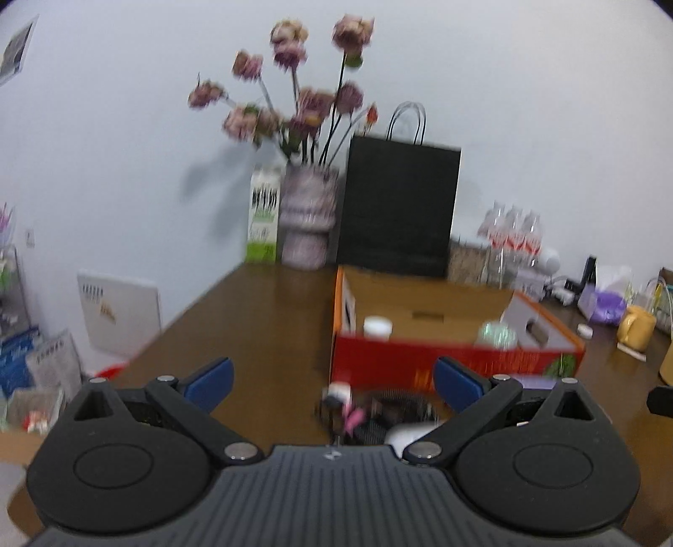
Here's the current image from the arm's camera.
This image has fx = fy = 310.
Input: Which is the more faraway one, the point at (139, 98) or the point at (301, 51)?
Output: the point at (139, 98)
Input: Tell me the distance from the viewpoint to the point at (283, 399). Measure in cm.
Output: 30.6 centimeters
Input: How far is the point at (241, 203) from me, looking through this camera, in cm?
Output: 81.8 centimeters
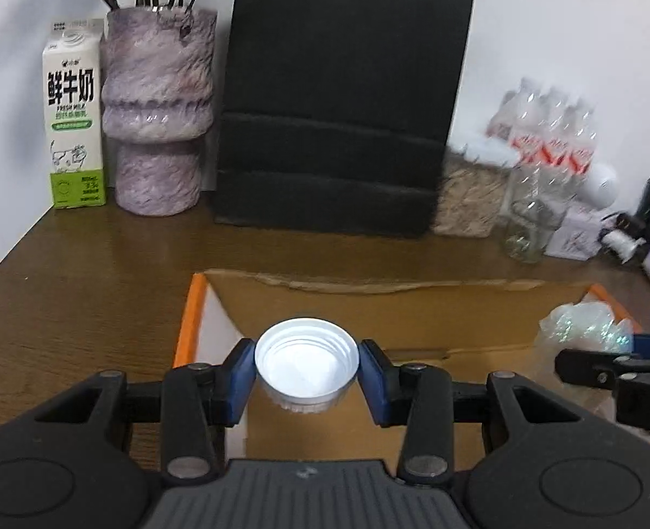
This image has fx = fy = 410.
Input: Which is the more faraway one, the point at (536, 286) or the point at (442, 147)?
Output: the point at (442, 147)
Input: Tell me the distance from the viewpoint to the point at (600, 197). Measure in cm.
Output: 56.0 centimeters
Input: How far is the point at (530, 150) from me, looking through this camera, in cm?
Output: 50.8 centimeters
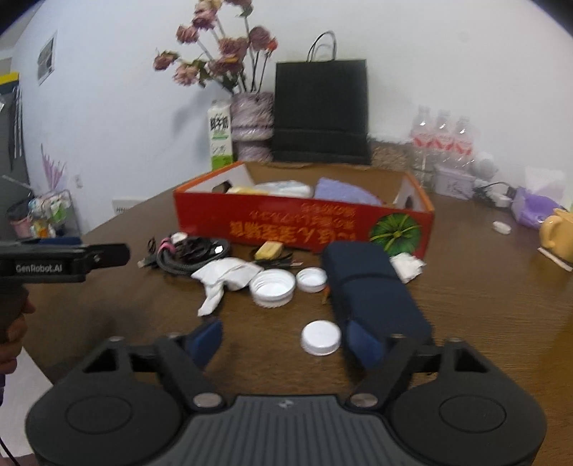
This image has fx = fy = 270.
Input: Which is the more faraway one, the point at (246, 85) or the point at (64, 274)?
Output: the point at (246, 85)
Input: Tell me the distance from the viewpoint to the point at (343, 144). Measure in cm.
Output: 63.1 centimeters
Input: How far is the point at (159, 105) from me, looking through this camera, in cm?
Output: 85.6 centimeters
